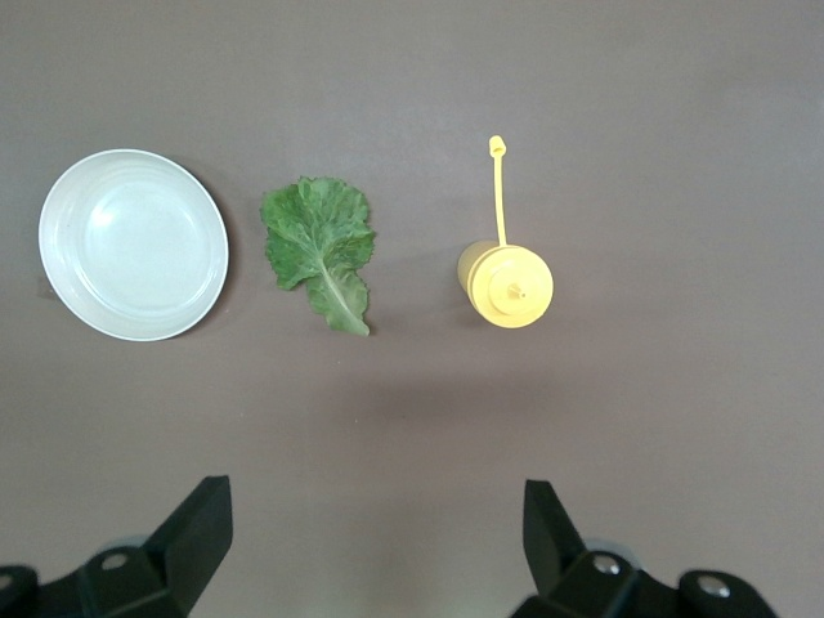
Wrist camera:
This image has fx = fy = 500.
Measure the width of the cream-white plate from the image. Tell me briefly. The width of the cream-white plate is 19.6 cm.
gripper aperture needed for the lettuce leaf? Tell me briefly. To grasp the lettuce leaf, the gripper must open about 11.1 cm.
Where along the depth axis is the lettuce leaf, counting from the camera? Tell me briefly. Seen from the camera, the lettuce leaf lies at a depth of 52.0 cm.
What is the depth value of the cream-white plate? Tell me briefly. The depth of the cream-white plate is 53.3 cm.
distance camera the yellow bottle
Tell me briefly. The distance between the lens and the yellow bottle is 36.6 cm.
